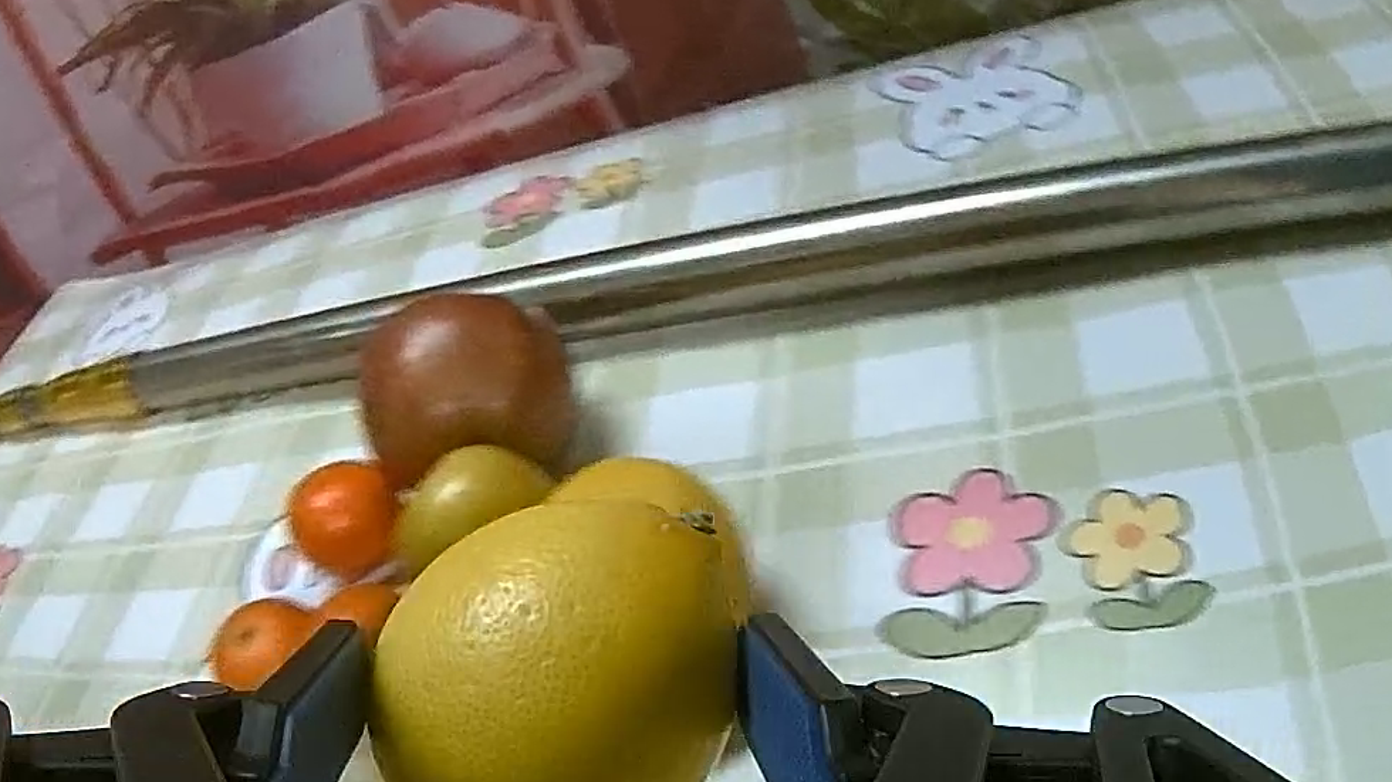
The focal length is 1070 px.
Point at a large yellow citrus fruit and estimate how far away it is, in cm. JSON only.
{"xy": [557, 672], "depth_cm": 12.3}
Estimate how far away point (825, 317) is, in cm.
32.3
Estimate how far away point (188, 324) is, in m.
0.532
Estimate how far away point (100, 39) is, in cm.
68.3
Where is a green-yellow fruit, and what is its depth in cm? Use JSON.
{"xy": [470, 486], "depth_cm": 27.0}
